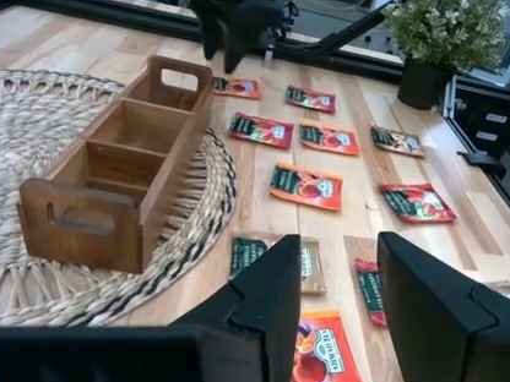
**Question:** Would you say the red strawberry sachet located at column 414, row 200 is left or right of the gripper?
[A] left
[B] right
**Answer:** B

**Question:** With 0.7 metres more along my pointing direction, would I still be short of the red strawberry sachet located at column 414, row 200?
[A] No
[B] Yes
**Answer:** A

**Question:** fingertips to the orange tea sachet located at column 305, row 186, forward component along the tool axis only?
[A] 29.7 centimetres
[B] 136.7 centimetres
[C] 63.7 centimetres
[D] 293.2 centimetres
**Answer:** A

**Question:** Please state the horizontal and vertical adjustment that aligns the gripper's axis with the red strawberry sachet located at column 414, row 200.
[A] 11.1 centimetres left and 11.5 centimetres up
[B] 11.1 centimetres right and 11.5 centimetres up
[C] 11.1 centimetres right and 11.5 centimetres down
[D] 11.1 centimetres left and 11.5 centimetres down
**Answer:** C

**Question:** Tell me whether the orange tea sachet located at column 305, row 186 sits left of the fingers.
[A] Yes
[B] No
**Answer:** A

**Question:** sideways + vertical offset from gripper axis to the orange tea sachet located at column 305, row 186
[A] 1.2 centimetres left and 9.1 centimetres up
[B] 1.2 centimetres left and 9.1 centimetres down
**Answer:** B

